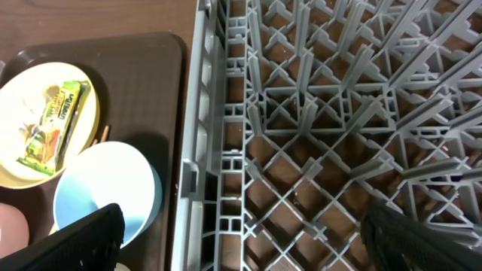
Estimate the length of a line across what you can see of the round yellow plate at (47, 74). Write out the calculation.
Real size ≈ 17.4 cm
Edge pixels: (49, 62), (49, 180)
Size in the image = 180 - 62 = 118 px
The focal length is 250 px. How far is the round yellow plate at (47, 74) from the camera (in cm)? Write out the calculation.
Depth = focal length * real size / size in the image = 250 * 17.4 / 118 = 36.9 cm
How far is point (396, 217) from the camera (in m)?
0.08
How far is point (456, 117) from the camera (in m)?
0.27
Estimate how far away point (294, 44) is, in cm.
30.2
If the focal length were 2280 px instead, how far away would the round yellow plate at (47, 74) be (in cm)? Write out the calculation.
Depth = focal length * real size / size in the image = 2280 * 17.4 / 118 = 336.2 cm
